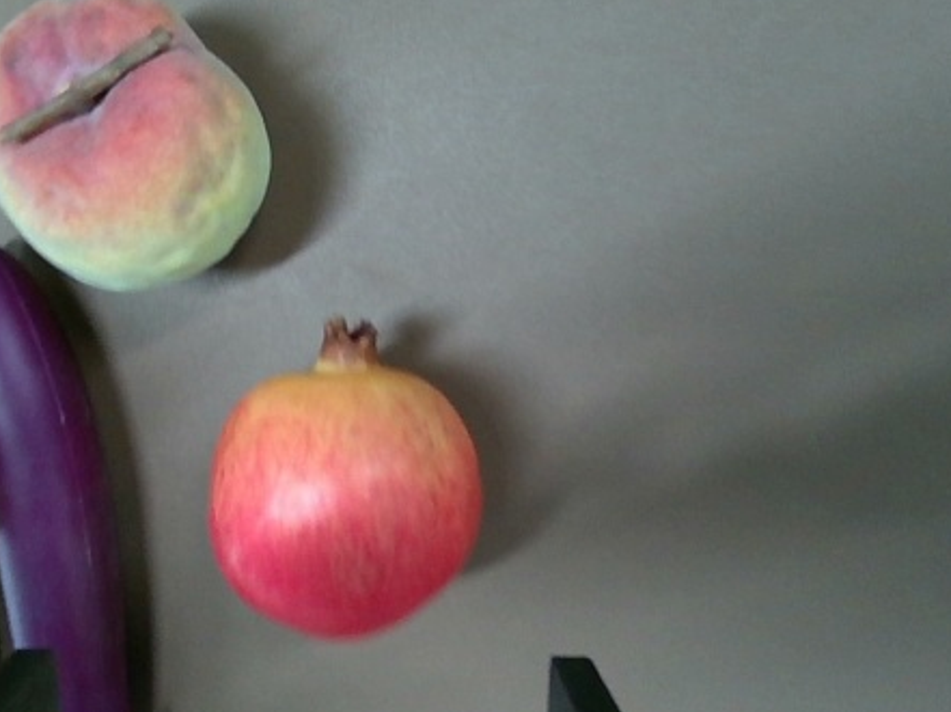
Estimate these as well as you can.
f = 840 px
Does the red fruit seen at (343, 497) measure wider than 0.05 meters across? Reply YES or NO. YES
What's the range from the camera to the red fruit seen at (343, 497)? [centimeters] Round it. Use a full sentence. The red fruit seen at (343, 497) lies at roughly 20 centimeters from the camera.
